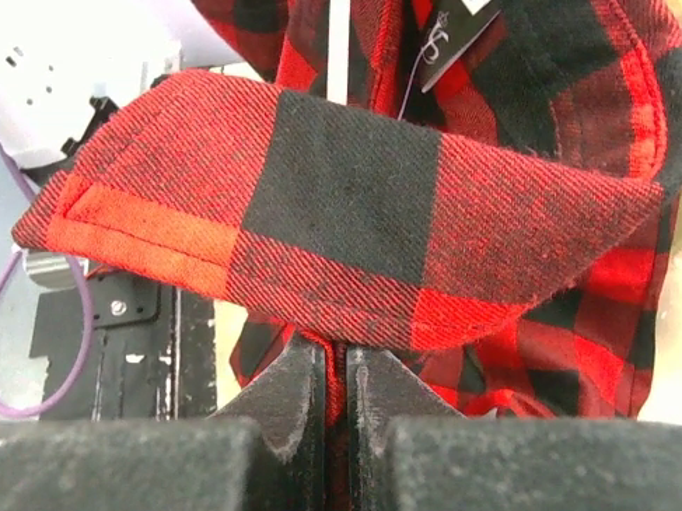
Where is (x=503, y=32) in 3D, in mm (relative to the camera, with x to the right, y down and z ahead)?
(42, -57, 142)

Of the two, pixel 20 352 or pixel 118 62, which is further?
pixel 118 62

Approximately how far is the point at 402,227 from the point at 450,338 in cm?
2.4

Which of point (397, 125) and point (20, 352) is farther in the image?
point (20, 352)

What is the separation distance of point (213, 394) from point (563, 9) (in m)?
0.410

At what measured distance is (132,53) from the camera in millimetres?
701

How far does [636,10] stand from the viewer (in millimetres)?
121

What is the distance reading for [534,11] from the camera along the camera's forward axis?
13.4cm

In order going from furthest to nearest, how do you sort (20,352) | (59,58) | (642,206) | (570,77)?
(20,352)
(59,58)
(570,77)
(642,206)

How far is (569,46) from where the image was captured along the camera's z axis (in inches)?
5.17

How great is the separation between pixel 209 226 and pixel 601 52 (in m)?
0.098

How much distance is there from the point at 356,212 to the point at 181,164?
3.8 cm

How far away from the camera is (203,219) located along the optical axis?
11.2 cm

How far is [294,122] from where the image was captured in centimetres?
11.5

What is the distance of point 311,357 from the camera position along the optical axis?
0.104 metres

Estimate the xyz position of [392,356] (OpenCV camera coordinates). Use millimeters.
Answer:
(10, 20, 107)

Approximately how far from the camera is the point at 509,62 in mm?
144

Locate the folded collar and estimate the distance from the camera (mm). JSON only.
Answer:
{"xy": [336, 364], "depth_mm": 105}
